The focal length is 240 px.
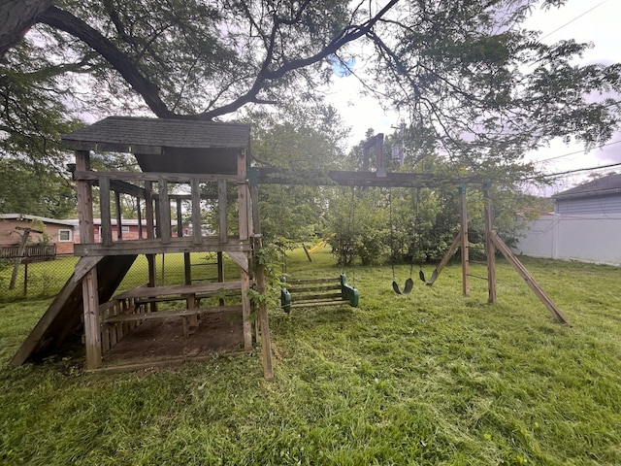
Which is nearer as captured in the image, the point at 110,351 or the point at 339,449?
the point at 339,449

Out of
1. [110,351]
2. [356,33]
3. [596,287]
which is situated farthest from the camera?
[596,287]

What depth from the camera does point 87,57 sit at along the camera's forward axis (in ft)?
16.6

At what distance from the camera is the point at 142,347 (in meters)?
3.60

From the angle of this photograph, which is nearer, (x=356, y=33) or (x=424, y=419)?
(x=424, y=419)

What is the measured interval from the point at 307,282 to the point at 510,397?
3.66m

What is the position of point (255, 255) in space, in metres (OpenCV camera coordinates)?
(-0.66, 0.28, 2.91)

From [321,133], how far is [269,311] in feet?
22.4

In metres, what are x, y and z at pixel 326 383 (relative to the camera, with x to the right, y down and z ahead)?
(0.18, 1.66, 2.65)

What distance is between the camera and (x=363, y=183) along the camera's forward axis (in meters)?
4.23

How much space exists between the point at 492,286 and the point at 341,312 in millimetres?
3214

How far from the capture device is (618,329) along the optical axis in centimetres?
373

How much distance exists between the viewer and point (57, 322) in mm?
3219

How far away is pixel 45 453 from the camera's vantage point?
186 centimetres

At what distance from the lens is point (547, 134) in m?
3.85

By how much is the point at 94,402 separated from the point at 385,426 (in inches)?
111

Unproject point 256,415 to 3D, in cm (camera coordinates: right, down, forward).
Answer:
(-50, 169, 223)

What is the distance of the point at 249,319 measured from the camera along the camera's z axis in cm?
277

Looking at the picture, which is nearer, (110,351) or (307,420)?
(307,420)

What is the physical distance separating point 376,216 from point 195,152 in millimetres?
7574

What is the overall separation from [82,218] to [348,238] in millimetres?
7822

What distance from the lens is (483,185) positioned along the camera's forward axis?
15.8 ft

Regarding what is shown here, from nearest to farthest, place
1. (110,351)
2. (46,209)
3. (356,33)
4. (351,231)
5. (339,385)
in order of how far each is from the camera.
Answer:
1. (339,385)
2. (110,351)
3. (356,33)
4. (351,231)
5. (46,209)
